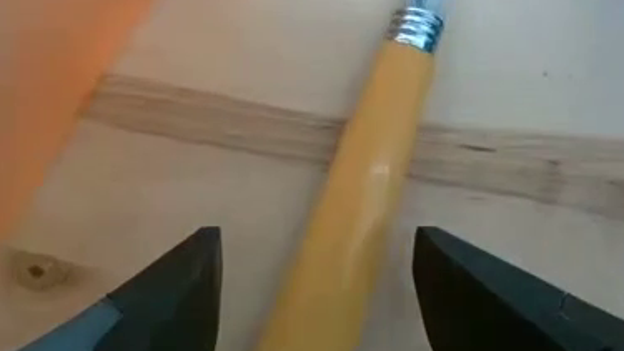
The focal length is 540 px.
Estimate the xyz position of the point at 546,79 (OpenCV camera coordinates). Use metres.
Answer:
(0.056, -0.023, 0.132)

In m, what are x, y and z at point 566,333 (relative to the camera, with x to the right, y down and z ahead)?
(0.030, 0.019, 0.067)

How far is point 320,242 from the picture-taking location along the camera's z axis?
11.4 centimetres

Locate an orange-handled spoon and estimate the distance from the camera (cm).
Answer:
(370, 150), 11.9 cm

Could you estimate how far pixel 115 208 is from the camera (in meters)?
0.126

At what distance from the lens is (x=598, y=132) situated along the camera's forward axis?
0.129 metres

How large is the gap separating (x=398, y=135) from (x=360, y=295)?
0.117 ft

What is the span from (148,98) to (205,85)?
0.014m

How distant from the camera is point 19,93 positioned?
0.124 m

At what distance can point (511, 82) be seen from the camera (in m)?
0.132

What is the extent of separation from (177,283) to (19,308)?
67 mm

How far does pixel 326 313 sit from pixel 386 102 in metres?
0.048

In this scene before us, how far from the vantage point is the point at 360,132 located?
0.121 m

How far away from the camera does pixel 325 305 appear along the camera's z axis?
110mm

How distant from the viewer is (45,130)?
0.127 meters
